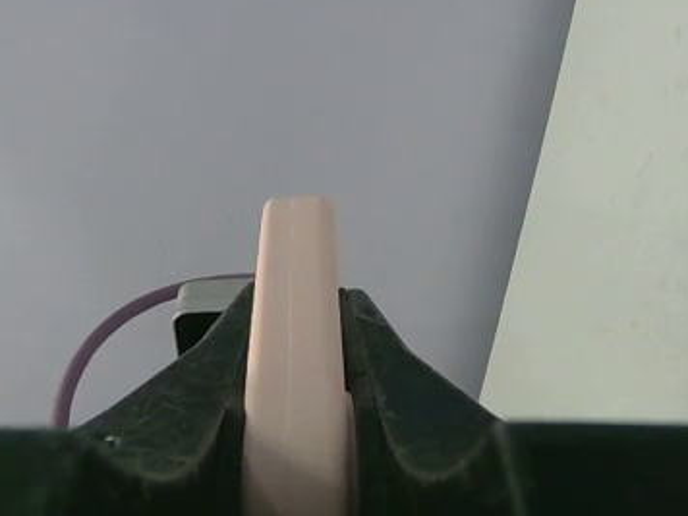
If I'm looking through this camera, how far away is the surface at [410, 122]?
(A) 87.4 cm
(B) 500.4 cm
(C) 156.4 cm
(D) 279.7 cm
(A)
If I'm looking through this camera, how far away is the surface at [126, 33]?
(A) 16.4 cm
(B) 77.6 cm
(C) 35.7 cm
(B)
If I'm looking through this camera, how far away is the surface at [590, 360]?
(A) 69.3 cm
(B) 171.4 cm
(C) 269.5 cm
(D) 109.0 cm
(A)
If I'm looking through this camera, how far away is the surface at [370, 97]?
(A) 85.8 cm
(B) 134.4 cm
(A)
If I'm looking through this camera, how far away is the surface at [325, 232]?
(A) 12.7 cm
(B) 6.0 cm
(A)
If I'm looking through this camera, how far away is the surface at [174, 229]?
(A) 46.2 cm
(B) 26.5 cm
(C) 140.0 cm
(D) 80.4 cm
(D)
